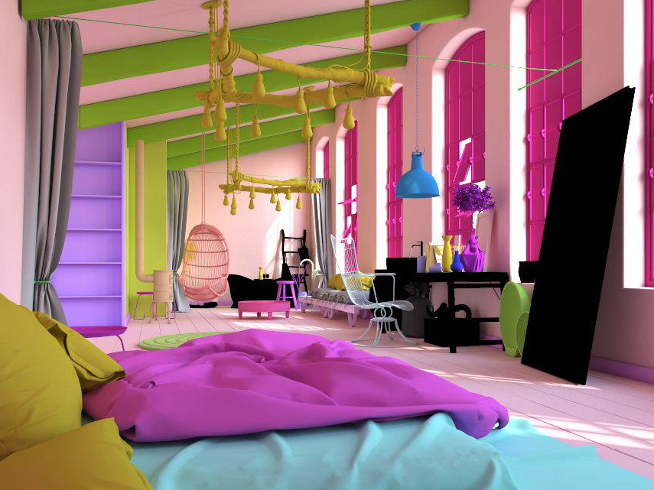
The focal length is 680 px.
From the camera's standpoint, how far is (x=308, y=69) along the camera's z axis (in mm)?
5439

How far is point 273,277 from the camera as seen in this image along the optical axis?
51.5ft

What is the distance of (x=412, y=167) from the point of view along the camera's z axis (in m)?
7.82

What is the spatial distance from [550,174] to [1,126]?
191 inches

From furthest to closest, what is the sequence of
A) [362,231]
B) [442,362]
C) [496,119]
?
[362,231] > [496,119] > [442,362]

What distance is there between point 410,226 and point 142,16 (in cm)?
485

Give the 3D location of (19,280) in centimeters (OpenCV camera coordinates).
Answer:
(-219, 25, 490)

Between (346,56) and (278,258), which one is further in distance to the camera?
(278,258)

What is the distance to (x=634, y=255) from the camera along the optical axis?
5315mm

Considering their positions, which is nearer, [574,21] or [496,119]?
[574,21]

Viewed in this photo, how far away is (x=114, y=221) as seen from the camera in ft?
32.4

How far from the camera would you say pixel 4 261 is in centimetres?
442

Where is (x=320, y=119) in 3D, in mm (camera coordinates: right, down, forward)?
(-136, -2533, 13816)

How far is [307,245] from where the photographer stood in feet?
52.2

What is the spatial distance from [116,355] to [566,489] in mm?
2318

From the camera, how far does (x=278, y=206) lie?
1163cm

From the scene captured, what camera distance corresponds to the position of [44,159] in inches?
203

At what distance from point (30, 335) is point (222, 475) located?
843 mm

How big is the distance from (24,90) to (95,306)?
5.19 metres

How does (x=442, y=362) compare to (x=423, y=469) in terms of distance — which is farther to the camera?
(x=442, y=362)

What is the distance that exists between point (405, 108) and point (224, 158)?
20.8ft

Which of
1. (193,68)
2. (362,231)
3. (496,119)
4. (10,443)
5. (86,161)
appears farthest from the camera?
(362,231)

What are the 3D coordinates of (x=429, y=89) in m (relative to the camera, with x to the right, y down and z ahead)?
(1.38, -2.08, 9.14)
